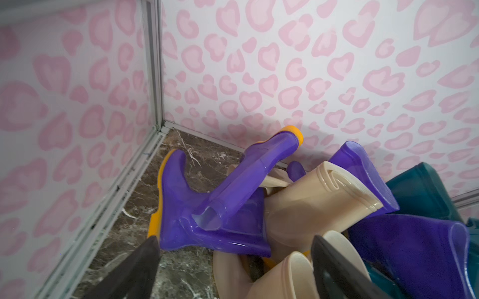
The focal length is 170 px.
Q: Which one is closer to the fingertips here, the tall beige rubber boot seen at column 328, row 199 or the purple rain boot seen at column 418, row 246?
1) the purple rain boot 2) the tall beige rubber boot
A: 2
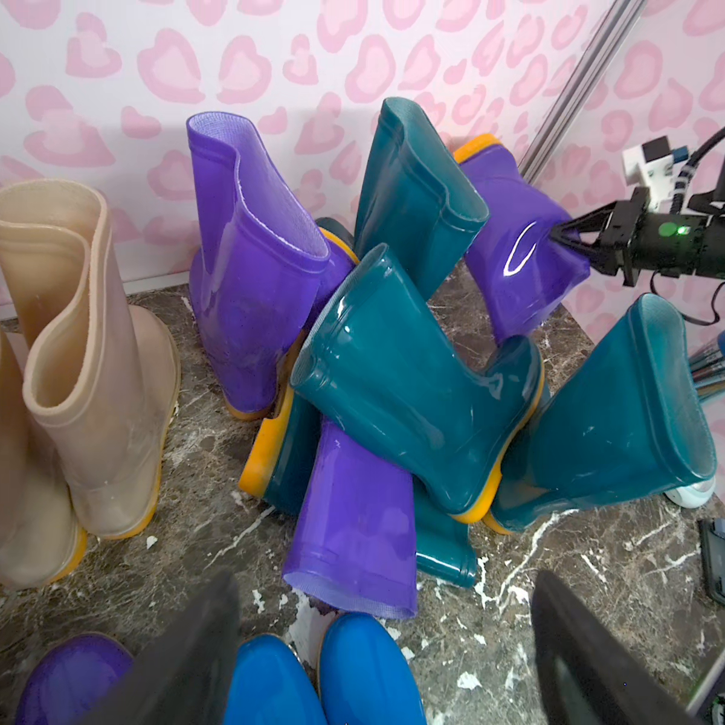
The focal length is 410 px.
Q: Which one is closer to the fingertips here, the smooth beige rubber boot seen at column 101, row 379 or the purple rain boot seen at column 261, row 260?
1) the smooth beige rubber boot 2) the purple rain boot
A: 1
